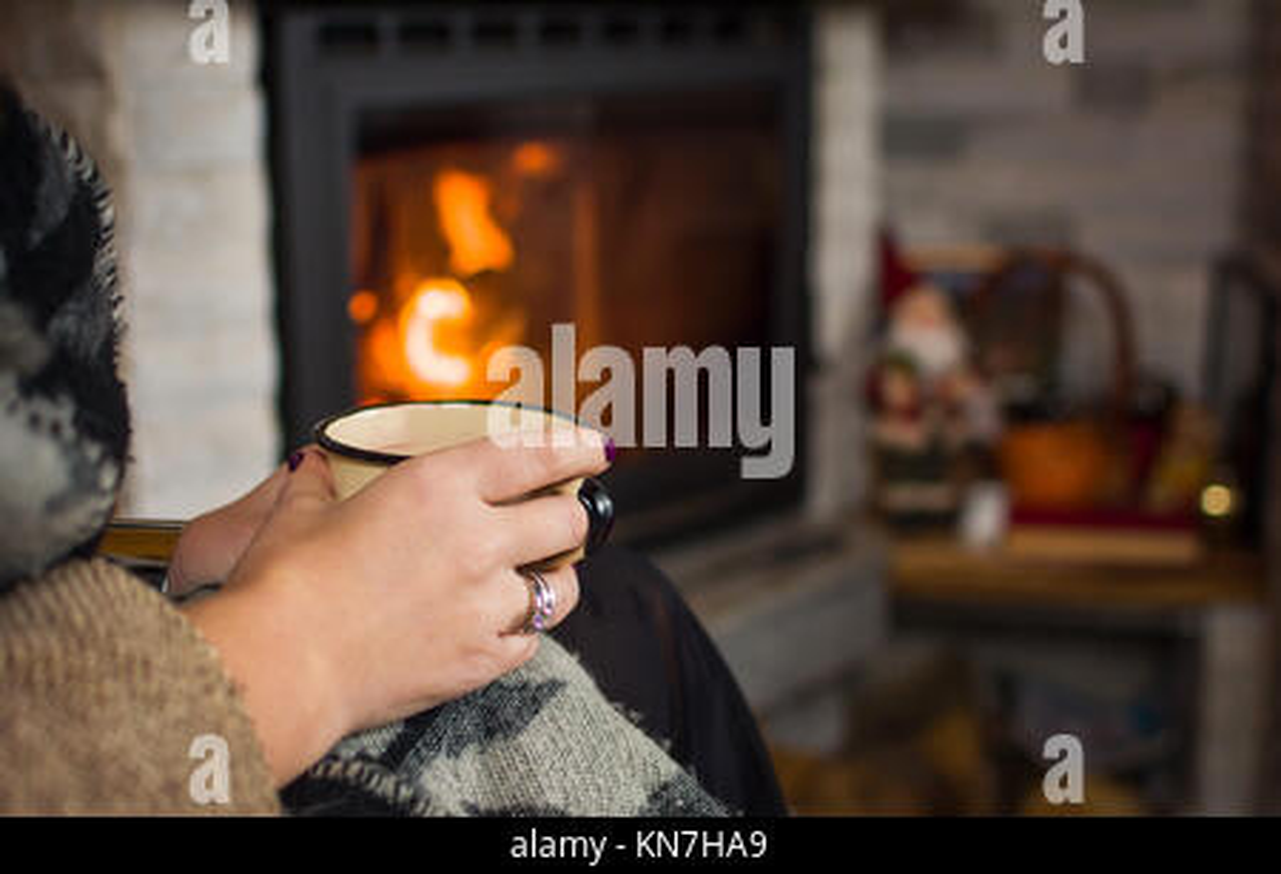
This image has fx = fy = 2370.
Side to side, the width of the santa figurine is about 16 centimeters.
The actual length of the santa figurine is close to 30 centimeters.
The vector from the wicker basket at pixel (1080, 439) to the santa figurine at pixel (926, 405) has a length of 22 centimeters.
